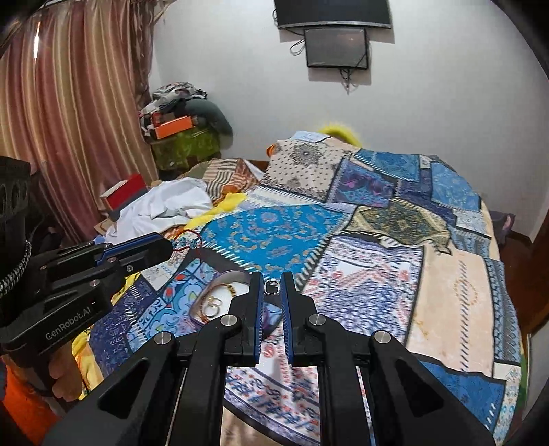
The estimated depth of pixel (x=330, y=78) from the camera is 109 centimeters.
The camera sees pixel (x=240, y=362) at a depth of 6 centimeters.
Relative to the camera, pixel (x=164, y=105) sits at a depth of 131 centimeters.
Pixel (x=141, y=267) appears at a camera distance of 12 centimeters.
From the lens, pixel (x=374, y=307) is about 21 centimeters away.
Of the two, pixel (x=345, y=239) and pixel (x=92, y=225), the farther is pixel (x=92, y=225).
